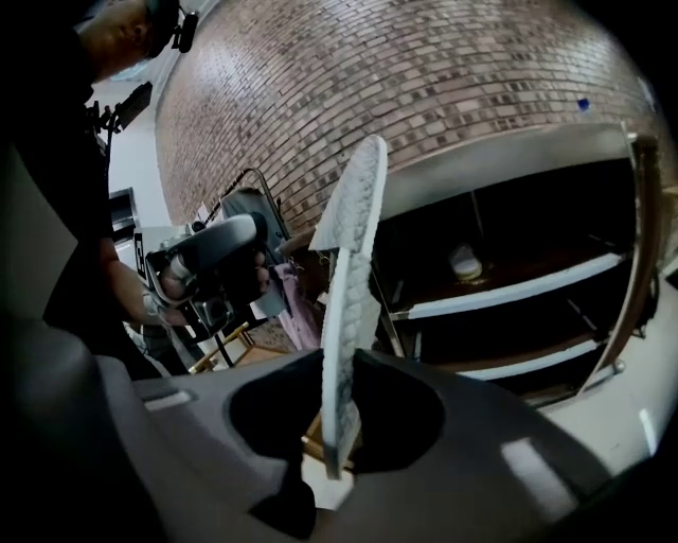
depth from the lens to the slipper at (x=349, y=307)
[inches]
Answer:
About 3.7 inches
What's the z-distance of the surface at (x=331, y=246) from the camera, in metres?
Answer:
About 0.108 metres
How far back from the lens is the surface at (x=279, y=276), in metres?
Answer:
About 0.663 metres
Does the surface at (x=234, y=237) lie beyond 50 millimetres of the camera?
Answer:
Yes
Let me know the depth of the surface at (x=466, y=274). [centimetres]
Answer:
About 36.7 centimetres
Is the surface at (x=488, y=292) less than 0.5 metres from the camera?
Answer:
Yes
